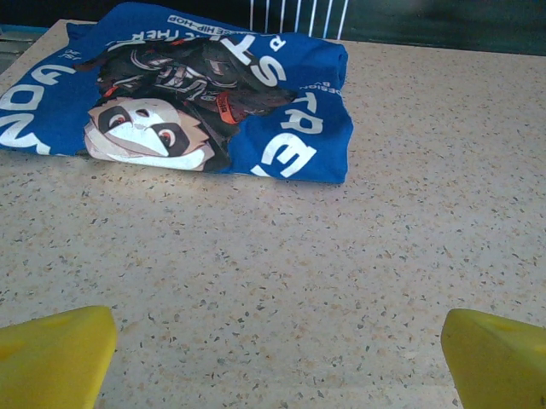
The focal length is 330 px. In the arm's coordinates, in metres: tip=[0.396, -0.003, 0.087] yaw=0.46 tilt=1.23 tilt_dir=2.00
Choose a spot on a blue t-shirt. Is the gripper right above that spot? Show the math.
Blue t-shirt: pixel (154, 85)
Where the gripper would land: (260, 396)
Offset right in the picture ≈ -0.087 m
Offset up in the picture ≈ 0.183 m
Picture right, in the arm's axes = (cos(yaw), sin(yaw)) = (cos(0.46), sin(0.46)) = (0.896, 0.444)
Picture up, in the arm's axes = (-sin(yaw), cos(yaw)) = (-0.444, 0.896)
Move = offset right × picture right + offset up × picture up = -0.087 × (0.896, 0.444) + 0.183 × (-0.444, 0.896) = (-0.159, 0.125) m
Goal = tip + move = (0.396, -0.003) + (-0.159, 0.125) = (0.237, 0.122) m
Length of the move = √((-0.159)² + 0.125²) = 0.202 m
Lined up (within 0.02 m)? 0.202 ≥ 0.02, so no
